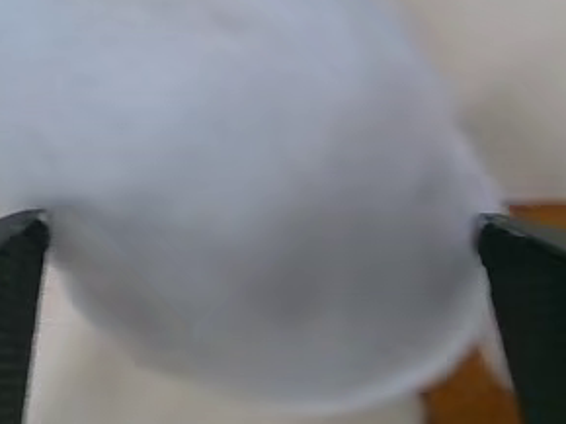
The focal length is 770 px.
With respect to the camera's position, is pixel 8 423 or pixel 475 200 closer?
pixel 8 423

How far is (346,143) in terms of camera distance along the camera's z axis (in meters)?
0.096

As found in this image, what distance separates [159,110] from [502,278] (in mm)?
46

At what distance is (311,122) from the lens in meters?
0.094

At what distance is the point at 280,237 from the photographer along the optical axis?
0.302 feet

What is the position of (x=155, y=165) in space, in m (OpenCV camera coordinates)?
(-0.015, -0.006, 0.091)

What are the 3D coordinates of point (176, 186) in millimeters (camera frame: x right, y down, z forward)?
(-13, -3, 91)

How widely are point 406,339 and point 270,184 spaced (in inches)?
1.09

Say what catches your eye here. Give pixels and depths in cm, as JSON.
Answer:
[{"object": "duck", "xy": [198, 194], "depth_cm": 9.1}]

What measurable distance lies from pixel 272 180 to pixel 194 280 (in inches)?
0.60

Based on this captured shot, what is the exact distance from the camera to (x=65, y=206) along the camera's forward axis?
9.6 centimetres

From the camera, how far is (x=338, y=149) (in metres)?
0.095

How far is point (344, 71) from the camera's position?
3.91 inches

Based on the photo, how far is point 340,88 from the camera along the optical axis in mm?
98

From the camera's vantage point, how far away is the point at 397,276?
0.100m

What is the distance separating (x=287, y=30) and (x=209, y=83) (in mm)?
13
